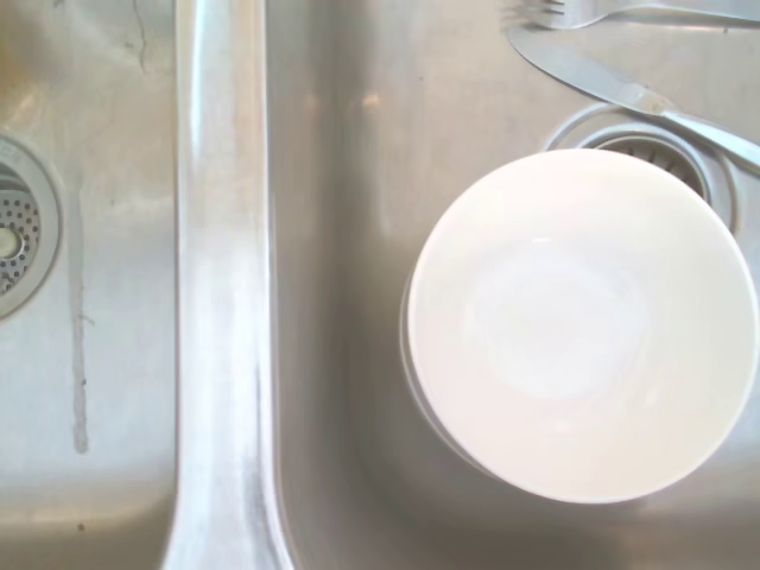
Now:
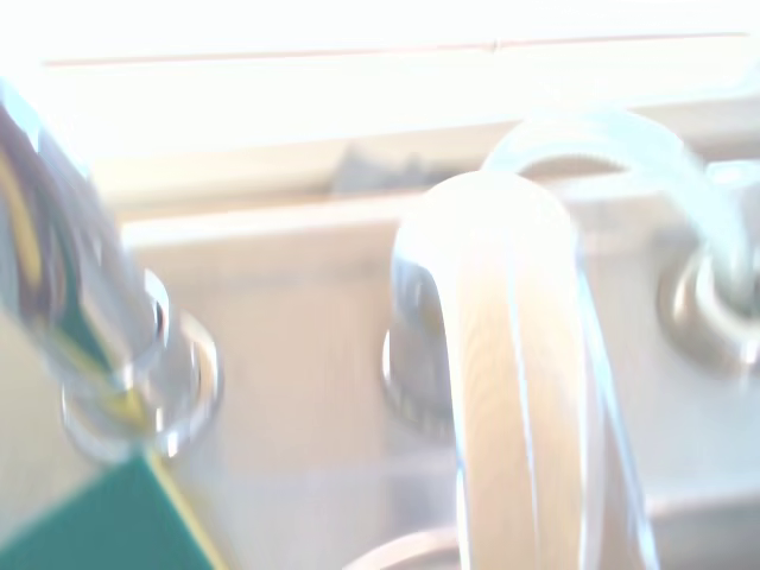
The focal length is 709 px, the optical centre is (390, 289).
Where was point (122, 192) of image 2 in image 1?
out of view
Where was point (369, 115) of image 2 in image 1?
out of view
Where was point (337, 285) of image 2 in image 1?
out of view
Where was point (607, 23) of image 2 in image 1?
out of view
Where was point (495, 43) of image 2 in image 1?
out of view
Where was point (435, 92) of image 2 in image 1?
out of view
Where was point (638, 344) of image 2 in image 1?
out of view
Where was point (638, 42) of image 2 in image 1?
out of view
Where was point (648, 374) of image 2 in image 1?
out of view
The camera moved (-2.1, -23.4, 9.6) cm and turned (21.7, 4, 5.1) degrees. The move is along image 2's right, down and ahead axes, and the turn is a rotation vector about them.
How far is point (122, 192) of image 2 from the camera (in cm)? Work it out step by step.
Match in image 1: out of view, so can't triangulate
Depth by eye ≈ 40.1 cm
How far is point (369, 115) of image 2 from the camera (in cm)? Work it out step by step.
Match in image 1: out of view, so can't triangulate
Depth by eye ≈ 42.0 cm
